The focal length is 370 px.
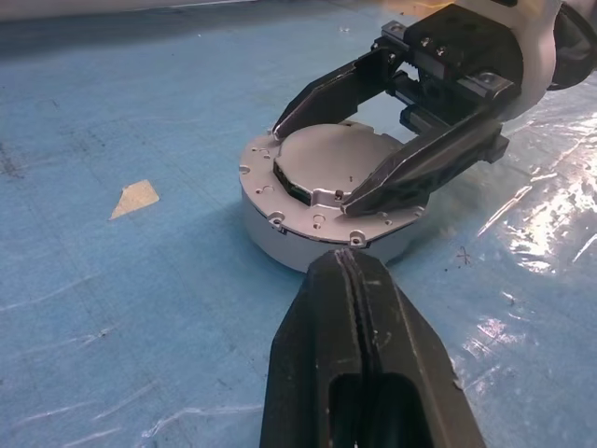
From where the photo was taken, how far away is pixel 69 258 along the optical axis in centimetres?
18.1

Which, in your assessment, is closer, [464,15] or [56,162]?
[464,15]

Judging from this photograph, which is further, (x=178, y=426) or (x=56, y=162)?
(x=56, y=162)

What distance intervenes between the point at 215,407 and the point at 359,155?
126mm

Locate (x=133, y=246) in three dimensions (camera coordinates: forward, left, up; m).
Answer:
(0.190, 0.086, -0.011)

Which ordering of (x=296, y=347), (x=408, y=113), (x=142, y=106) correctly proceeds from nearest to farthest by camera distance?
(x=296, y=347), (x=408, y=113), (x=142, y=106)

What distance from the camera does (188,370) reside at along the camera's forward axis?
142 millimetres

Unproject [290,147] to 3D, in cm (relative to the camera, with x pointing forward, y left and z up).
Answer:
(18.2, 0.4, 3.9)

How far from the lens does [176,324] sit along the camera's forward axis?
0.513 ft

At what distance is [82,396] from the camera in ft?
0.433

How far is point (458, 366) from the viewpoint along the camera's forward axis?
149 millimetres

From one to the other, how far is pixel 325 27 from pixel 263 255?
486mm

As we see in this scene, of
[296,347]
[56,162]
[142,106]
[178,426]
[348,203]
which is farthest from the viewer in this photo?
[142,106]

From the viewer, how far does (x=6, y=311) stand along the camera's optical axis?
15.7 centimetres

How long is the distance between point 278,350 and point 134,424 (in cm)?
9.4

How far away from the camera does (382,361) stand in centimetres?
6.1

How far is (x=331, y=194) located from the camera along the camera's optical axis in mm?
162

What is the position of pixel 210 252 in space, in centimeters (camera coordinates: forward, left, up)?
(19.0, 4.6, -1.3)

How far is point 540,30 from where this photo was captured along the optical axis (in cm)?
15.6

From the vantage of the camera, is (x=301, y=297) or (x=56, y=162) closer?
(x=301, y=297)

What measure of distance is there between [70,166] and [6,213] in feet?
0.167

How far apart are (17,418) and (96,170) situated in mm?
158

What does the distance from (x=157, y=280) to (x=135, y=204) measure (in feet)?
0.206
